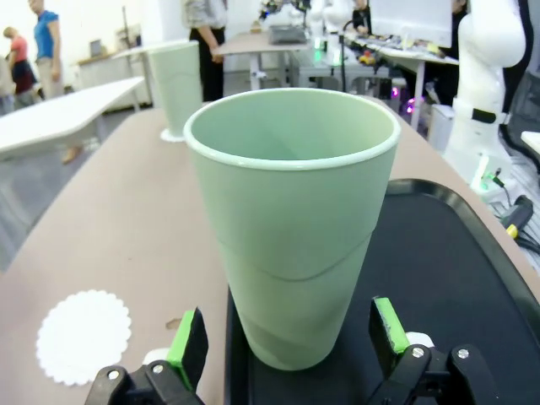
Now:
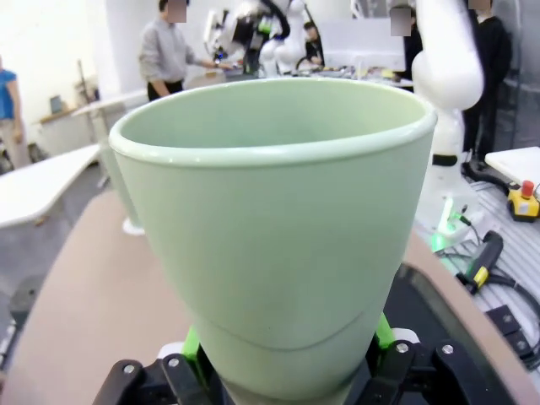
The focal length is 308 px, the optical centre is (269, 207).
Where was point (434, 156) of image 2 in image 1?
[475, 111]
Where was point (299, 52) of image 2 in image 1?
[348, 15]
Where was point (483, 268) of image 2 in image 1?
[512, 226]
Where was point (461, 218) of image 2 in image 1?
[495, 179]
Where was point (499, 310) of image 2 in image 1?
hidden
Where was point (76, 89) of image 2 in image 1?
[118, 35]
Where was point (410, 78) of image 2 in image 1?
[455, 57]
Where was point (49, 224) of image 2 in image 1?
[77, 157]
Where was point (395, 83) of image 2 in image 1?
[438, 60]
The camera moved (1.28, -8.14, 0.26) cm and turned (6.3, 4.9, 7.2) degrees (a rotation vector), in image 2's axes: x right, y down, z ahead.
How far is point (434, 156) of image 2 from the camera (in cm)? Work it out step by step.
Match in image 1: (475, 111)
Lens distortion: too large to triangulate
Depth ≈ 55.8 cm
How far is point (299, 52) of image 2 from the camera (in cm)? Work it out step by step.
Match in image 1: (348, 15)
Lens distortion: too large to triangulate
Depth ≈ 186.6 cm
